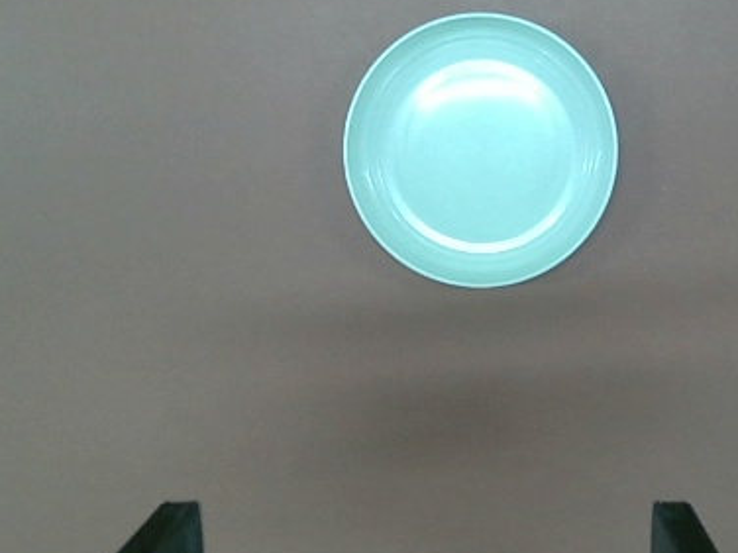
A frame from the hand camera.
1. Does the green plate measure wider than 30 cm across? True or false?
false
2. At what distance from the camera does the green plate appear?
56.4 cm
